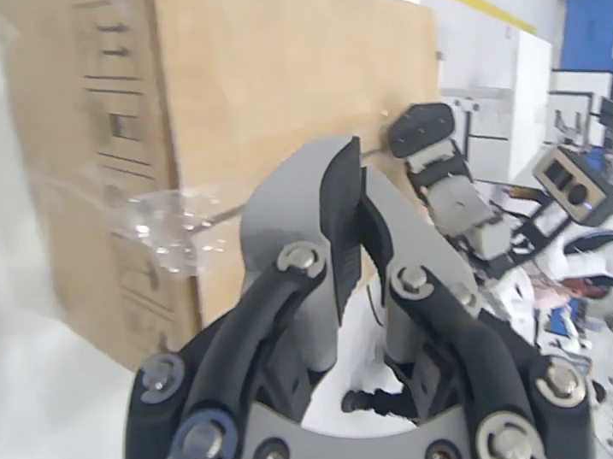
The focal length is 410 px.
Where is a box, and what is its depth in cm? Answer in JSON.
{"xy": [161, 68], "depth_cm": 16.6}
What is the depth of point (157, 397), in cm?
6.7
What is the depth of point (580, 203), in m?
0.315
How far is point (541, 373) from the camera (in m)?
0.071
